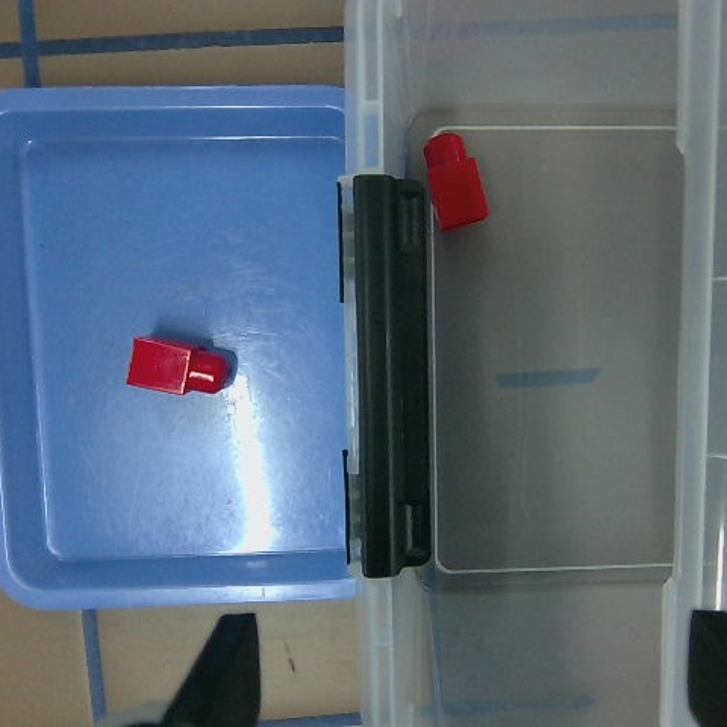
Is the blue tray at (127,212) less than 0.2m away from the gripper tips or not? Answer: No.
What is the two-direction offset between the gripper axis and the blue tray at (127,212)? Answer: Left by 0.209m, up by 0.127m.
